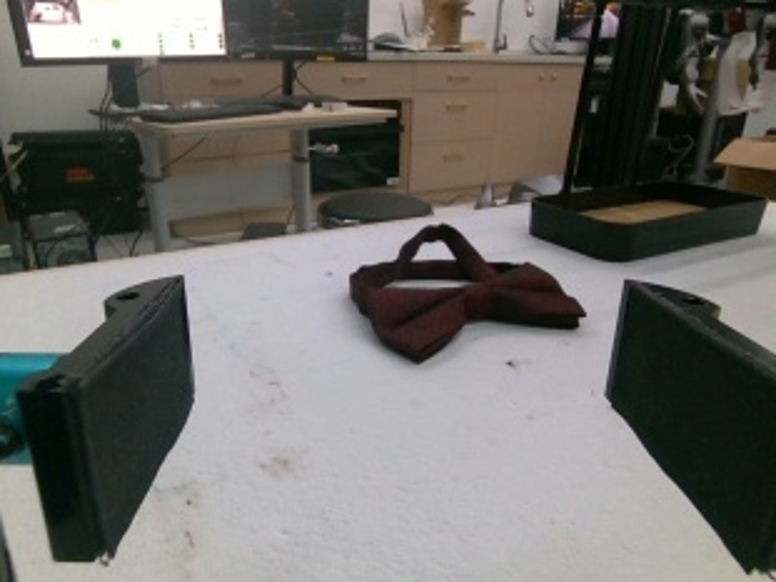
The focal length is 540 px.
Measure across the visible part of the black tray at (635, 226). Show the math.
True size ≈ 19.9 cm
Edge pixels: (532, 233), (761, 210)
Size in pixels = √((761 − 532)² + (233 − 210)²) = 230 px
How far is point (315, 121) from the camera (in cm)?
157.8
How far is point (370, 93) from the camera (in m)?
2.758
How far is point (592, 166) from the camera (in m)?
3.252
